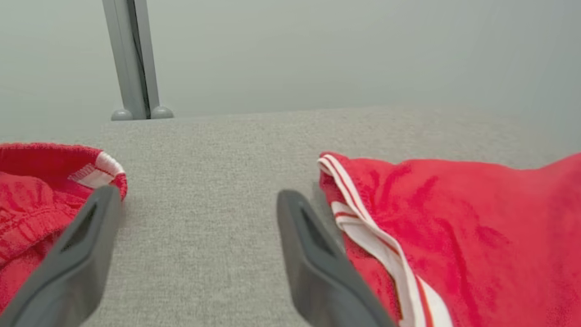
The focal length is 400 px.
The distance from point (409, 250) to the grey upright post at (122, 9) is 55.3cm.
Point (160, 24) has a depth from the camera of 60.1cm.
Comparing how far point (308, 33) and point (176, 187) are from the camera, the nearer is point (176, 187).
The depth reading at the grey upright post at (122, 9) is 58.0cm.
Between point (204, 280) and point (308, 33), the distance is 50.9cm.
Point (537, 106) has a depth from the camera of 75.7cm.
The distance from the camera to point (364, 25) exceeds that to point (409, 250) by 42.7cm.
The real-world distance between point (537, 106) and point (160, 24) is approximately 63.3cm.
